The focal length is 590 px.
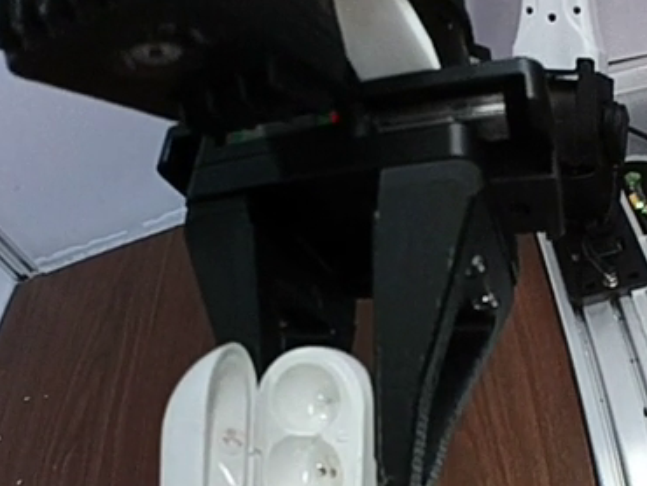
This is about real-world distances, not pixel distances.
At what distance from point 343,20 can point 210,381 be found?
3.00 inches

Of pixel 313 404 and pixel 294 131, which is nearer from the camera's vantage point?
pixel 313 404

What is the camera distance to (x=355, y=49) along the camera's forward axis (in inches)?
4.87

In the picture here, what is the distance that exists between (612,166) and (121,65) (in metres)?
0.417

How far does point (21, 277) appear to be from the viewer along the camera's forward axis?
0.839 metres

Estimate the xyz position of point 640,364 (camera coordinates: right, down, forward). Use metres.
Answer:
(0.224, 0.082, 0.367)

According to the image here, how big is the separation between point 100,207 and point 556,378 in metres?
0.628

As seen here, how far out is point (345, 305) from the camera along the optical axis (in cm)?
16.8

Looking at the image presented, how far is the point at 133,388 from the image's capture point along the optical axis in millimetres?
549

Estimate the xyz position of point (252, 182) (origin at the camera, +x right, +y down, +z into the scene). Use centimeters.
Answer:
(-1.6, -1.4, 13.2)

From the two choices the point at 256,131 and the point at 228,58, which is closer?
the point at 228,58

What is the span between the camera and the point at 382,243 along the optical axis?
11.5 centimetres

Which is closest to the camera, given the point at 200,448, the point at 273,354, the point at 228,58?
the point at 228,58

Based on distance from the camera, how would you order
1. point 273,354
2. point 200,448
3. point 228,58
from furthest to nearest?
1. point 273,354
2. point 200,448
3. point 228,58

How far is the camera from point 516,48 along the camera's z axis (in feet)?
1.253

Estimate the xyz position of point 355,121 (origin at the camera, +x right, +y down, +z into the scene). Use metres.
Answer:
(0.007, -0.027, 0.128)

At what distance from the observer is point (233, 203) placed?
0.438ft

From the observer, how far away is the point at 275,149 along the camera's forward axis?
134 mm

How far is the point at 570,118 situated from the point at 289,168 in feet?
0.989

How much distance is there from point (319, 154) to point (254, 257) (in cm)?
2.7

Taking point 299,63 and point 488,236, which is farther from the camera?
point 488,236

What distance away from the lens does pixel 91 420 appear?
542 millimetres

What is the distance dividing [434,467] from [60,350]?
0.625 meters
